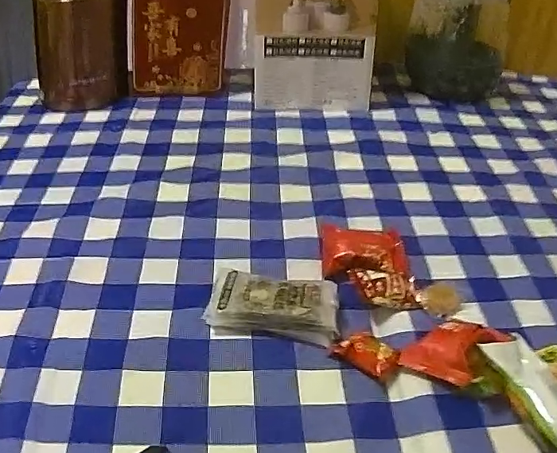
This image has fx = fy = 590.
Between the white box at (317, 23) and the red tin at (177, 25), the distance is 16.0 centimetres.
Along the optical axis, the brown canister at (80, 23) lies beyond the grey packet at (274, 307) by 23.6 centimetres.
Relative to the camera, the red tin at (177, 25) is deeper than the red packet at (363, 251) by 21.9 centimetres.
Out of the long silver-green packet at (555, 411) and the white box at (317, 23), closest to the camera is the long silver-green packet.
The distance of the red packet at (363, 251) from the brown canister at (80, 23) is about 42.7 centimetres.
The surface at (327, 53) sits 64.6 centimetres from the camera.
The estimated depth of the surface at (242, 391) from the camera is 35.1 centimetres.
Comparing the surface at (553, 25) with the blue-and-white checked cloth at (70, 249), the nearer to the camera is the blue-and-white checked cloth at (70, 249).
